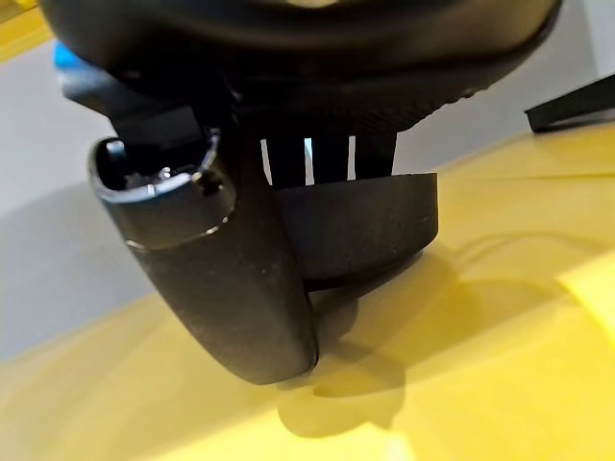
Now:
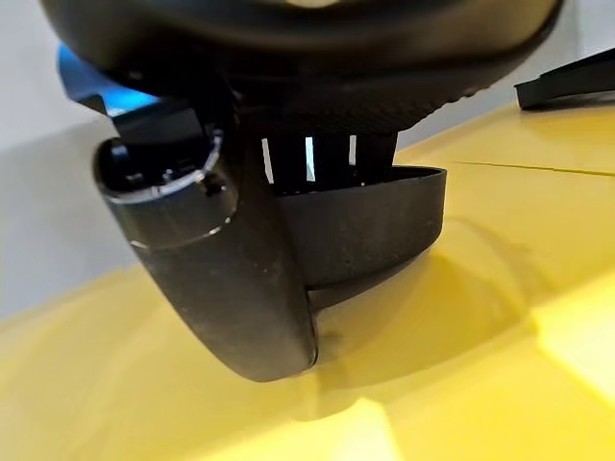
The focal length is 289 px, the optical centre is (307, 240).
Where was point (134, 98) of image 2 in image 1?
moved
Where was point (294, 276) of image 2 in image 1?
on the gripper
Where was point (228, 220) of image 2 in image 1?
on the gripper
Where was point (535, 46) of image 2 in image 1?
on the gripper
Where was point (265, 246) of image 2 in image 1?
on the gripper
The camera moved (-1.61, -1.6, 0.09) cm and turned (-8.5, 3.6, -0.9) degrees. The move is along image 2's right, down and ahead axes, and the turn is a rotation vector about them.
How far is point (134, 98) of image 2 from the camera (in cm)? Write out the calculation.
Match in image 1: it moved, so can't triangulate
Estimated depth ≈ 5.3 cm
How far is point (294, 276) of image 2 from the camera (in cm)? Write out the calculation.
Match in image 1: it moves with the camera, so can't triangulate
Estimated depth ≈ 7.7 cm
